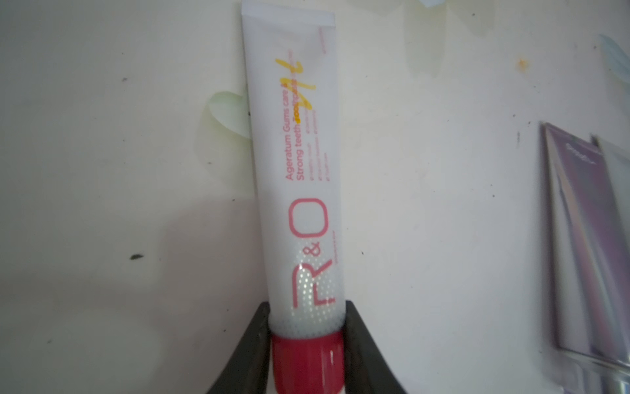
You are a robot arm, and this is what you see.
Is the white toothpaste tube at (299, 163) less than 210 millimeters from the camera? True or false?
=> True.
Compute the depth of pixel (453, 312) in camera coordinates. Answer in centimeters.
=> 11.9 centimeters.
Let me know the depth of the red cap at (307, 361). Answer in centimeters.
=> 7.5 centimeters.
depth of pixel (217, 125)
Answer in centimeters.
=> 10.4 centimeters.
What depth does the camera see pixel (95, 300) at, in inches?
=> 3.3 inches.
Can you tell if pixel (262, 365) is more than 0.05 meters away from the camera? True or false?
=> True.
